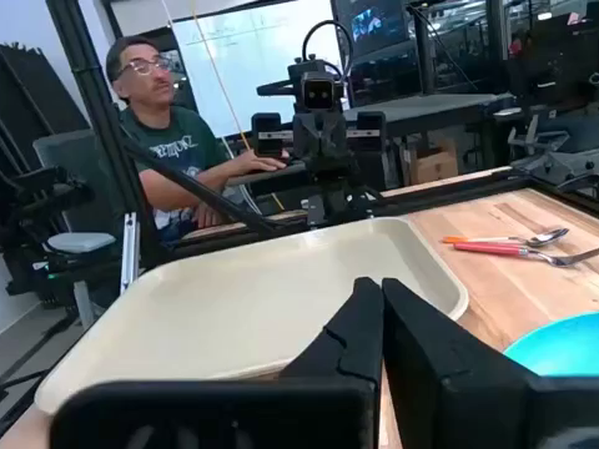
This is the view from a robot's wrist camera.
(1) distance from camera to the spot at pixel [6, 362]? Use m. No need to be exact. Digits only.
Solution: 2.3
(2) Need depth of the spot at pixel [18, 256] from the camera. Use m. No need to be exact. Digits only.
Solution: 0.8
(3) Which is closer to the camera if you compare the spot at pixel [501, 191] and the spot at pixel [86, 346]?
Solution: spot at pixel [86, 346]
